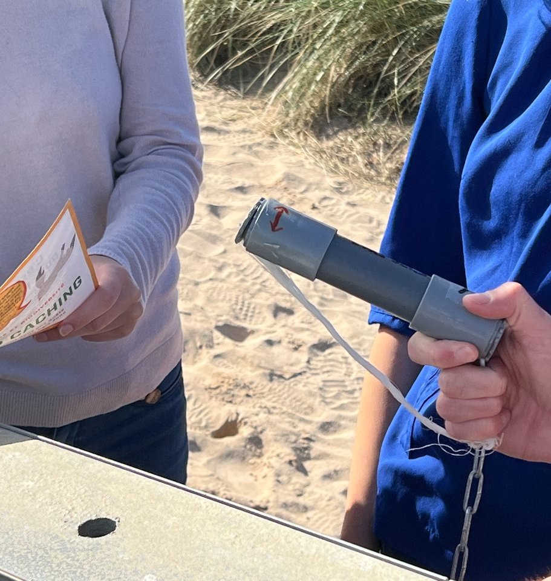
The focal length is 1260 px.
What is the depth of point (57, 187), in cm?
116.7
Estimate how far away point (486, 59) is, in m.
1.067
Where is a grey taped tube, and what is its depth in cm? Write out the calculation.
Location: (366, 275)
Edges: (246, 218), (498, 338)
Apparent size = sqrt((498 - 246)^2 + (338 - 218)^2) = 279 px
Real size: about 19.3 cm
Distance = focal length * real size / apparent size = 1260 * 19.3 / 279 = 87.2 cm
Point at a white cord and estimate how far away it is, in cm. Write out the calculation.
Location: (364, 362)
Edges: (253, 255), (491, 449)
Apparent size = sqrt((491 - 253)^2 + (449 - 255)^2) = 307 px
Real size: about 23.3 cm
Distance = focal length * real size / apparent size = 1260 * 23.3 / 307 = 95.6 cm
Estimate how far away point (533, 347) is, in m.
0.920
